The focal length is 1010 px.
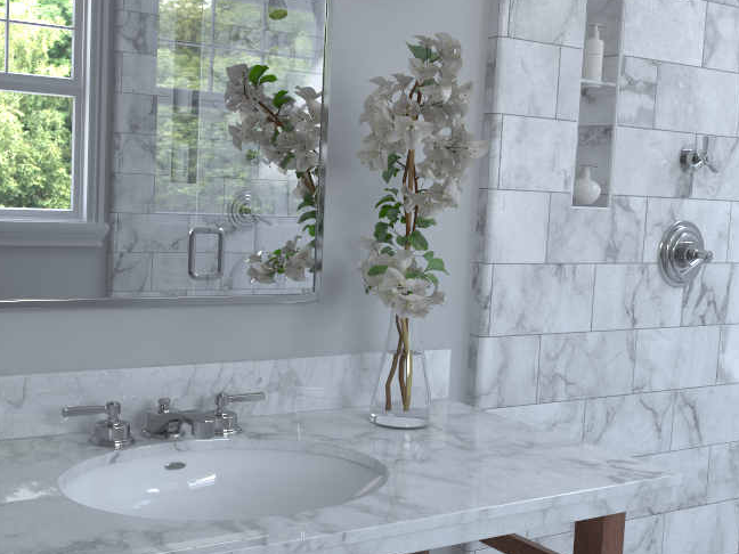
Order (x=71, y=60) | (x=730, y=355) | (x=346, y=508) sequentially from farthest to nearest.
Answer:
1. (x=730, y=355)
2. (x=71, y=60)
3. (x=346, y=508)

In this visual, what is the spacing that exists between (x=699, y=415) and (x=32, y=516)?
3705mm

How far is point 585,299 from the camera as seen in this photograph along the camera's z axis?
4.81 m

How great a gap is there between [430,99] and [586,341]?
3.18 meters

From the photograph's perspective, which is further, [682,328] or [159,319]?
[682,328]

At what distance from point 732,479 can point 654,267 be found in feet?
3.33

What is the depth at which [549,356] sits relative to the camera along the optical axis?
478 centimetres

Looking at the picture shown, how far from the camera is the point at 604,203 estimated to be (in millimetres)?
4995

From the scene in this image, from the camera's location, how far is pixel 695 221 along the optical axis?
190 inches

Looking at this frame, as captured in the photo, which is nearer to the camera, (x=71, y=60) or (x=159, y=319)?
(x=71, y=60)

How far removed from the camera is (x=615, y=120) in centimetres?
514

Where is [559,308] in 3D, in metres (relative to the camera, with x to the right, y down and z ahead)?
(0.90, 0.15, 4.85)

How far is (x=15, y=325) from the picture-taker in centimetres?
168

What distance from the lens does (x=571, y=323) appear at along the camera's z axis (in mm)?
4793

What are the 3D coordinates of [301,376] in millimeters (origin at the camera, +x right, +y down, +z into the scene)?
(-135, 197, 1996)

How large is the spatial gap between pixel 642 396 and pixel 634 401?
4 centimetres

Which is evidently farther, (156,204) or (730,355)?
(730,355)

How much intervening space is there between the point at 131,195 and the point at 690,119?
389cm

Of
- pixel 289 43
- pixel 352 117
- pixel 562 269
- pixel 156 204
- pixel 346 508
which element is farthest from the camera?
pixel 562 269

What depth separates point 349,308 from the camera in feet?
6.79

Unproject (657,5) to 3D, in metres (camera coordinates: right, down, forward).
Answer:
(1.48, -1.40, 5.29)

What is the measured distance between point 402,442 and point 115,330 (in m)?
0.55

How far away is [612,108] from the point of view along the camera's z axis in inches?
204
